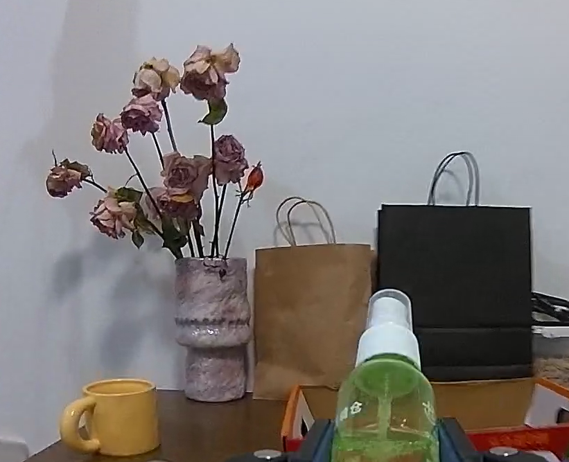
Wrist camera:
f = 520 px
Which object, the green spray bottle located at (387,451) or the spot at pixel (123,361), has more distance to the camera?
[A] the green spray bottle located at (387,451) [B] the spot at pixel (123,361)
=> B
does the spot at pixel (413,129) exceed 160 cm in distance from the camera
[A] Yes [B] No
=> B
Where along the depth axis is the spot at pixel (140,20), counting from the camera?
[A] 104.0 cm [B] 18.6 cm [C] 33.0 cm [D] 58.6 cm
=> A
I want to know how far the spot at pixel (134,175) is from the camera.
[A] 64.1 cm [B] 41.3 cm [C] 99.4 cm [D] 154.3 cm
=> C
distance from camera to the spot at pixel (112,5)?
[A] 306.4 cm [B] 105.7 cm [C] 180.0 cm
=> B
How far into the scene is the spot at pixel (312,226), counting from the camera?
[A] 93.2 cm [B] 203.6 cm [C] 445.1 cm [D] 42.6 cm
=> A
